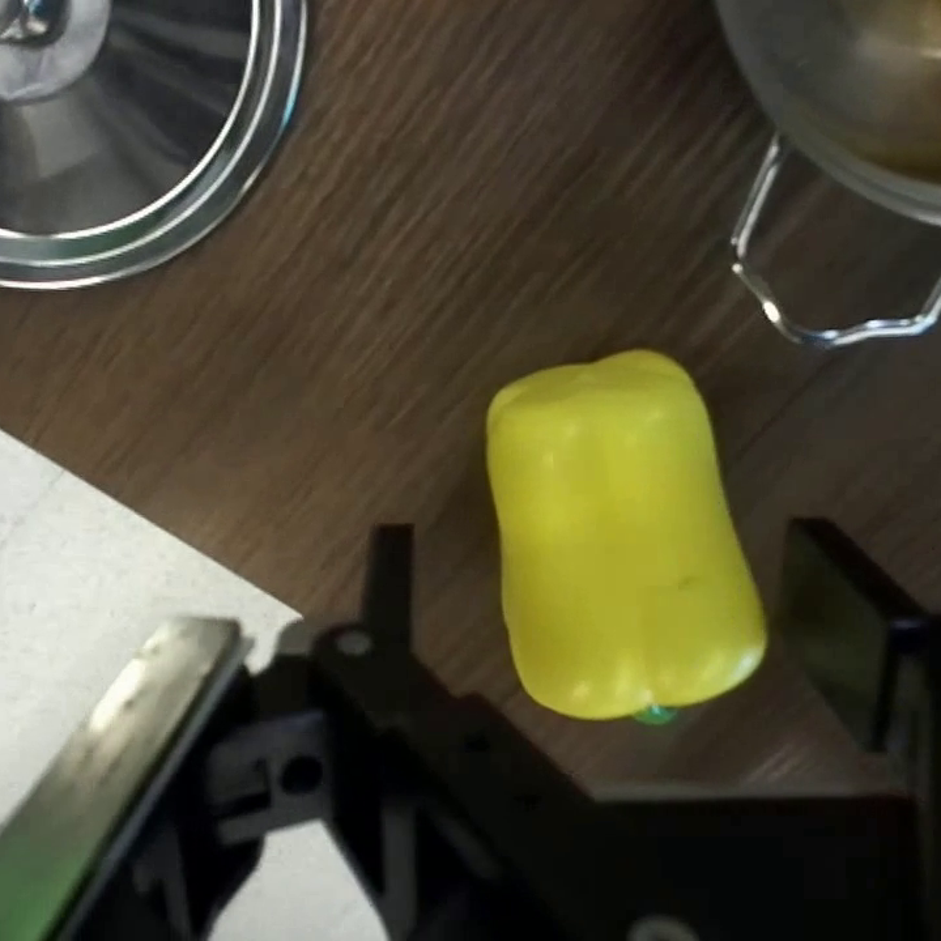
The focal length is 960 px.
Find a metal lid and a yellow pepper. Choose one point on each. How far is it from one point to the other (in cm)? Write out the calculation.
Metal lid: at (30, 248), depth ≈ 17.7 cm
Yellow pepper: at (624, 541), depth ≈ 16.8 cm
Offset across the image ≈ 12.0 cm
Depth offset = 17.7 − 16.8 = 0.9 cm
Distance = √(offset across the image² + depth offset²) = √(12.0² + 0.9²) = 12.0 cm
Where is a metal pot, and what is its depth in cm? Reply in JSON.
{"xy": [905, 198], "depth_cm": 14.6}
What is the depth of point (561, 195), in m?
0.177
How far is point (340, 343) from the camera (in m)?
0.189
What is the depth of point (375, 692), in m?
0.107
